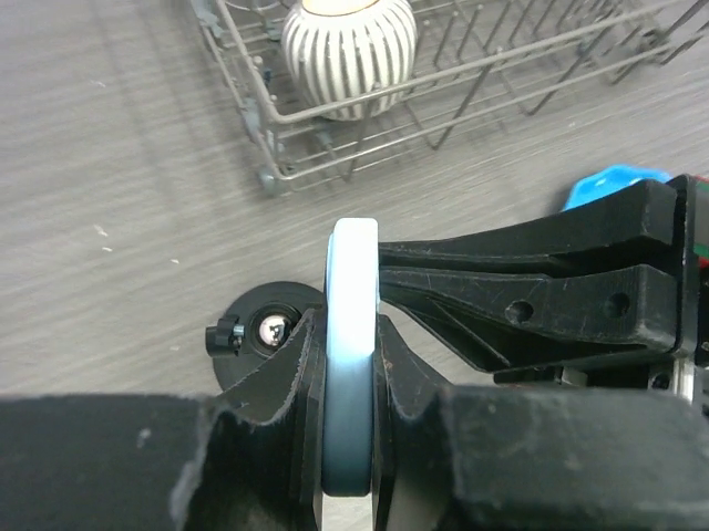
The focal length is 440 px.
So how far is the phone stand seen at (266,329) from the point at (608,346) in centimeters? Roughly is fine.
26 cm.
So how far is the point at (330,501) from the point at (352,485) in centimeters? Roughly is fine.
27 cm.
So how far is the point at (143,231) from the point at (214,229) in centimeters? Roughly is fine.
6 cm.
